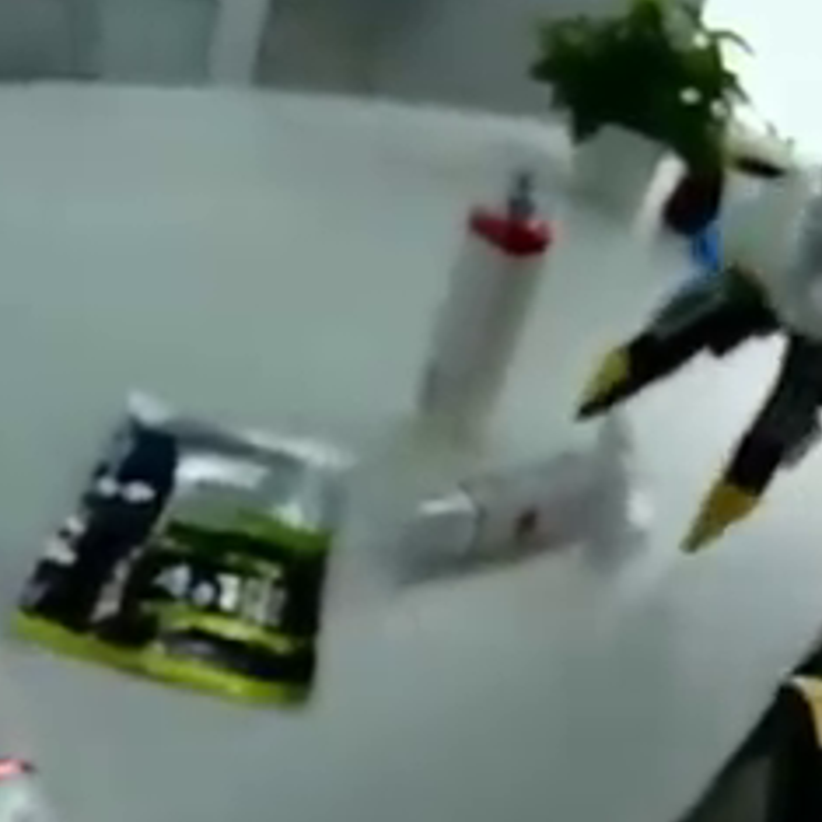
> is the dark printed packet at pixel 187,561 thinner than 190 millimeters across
Yes.
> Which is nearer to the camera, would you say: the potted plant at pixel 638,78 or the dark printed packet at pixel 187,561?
The dark printed packet.
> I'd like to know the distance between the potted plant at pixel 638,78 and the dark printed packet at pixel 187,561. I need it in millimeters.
967 millimeters.
